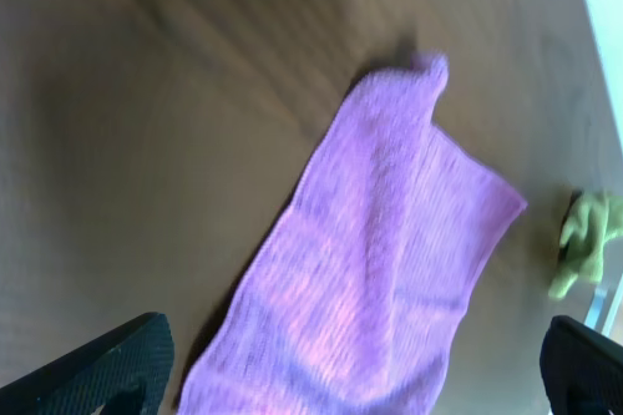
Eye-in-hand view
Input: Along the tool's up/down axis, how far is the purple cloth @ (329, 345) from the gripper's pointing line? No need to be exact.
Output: 16 centimeters down
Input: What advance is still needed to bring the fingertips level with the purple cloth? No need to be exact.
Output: around 15 centimeters
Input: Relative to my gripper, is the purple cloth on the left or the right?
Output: left
